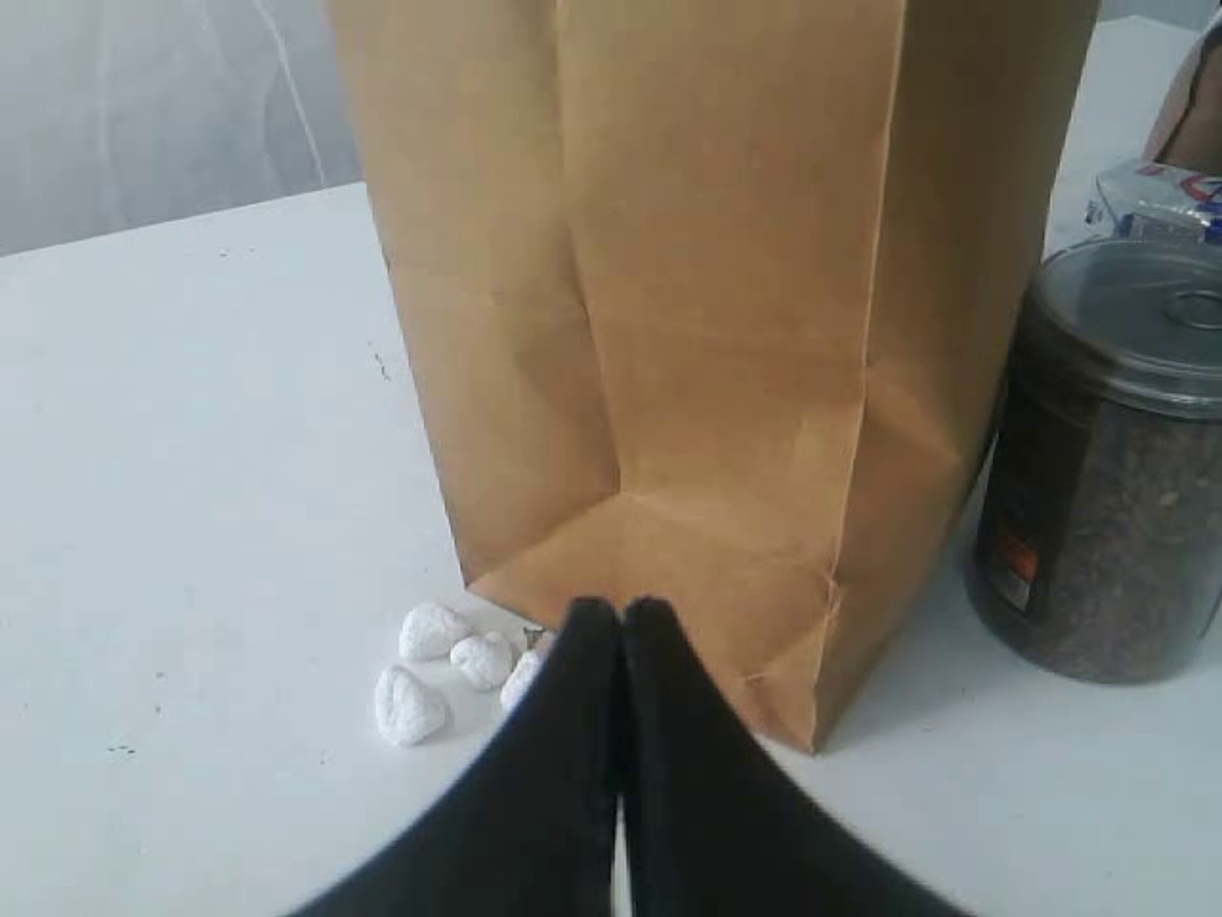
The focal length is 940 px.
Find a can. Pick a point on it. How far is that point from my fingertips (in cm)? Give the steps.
Where the fingertips would meet: at (621, 667), depth ≈ 12.0 cm
Can: at (1119, 480), depth ≈ 25.4 cm
Ahead = object depth − fingertip depth = 25.4 − 12.0 = 13.4 cm
Right of the fingertips ≈ 13.5 cm
Down from the fingertips ≈ -1.5 cm
Total distance = √(ahead² + right² + down²) = √(13.4² + 13.5² + (-1.5)²) = 19.1 cm
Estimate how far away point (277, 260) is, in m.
0.59
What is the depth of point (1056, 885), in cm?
24.2
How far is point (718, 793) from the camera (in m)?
0.07
